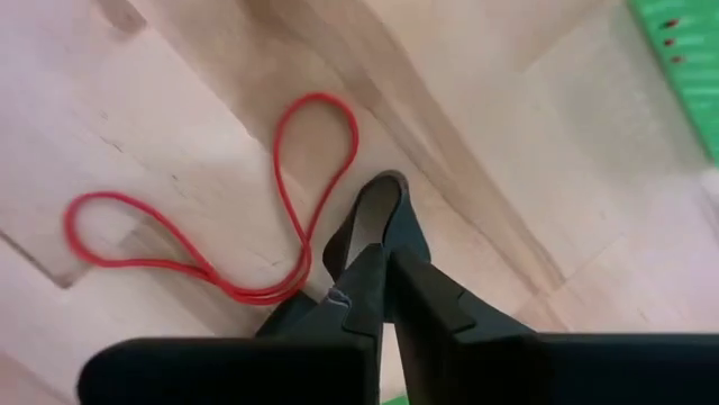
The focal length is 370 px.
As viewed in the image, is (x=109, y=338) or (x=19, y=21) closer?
(x=19, y=21)

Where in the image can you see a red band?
[205, 269]

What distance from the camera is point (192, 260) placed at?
0.13 m

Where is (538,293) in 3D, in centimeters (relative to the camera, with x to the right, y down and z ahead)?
(7.6, 4.0, 15.2)

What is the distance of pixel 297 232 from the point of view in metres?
0.13

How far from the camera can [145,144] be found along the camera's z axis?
0.12m

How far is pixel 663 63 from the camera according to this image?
0.14 m

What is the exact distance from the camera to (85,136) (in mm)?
120

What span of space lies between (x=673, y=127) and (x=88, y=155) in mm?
219

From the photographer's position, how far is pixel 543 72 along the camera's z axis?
13.5 centimetres

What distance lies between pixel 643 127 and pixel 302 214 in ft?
0.45

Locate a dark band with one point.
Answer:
(376,214)

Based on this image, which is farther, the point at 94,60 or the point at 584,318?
the point at 584,318

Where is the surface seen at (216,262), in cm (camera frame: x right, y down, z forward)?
(-5.2, 2.3, 13.3)

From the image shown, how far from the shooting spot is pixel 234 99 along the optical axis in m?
0.12

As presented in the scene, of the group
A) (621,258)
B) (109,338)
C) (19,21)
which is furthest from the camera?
(621,258)

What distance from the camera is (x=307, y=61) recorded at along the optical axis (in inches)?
4.88

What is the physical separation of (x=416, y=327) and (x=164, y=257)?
3.86 inches

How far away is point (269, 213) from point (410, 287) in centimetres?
7.0
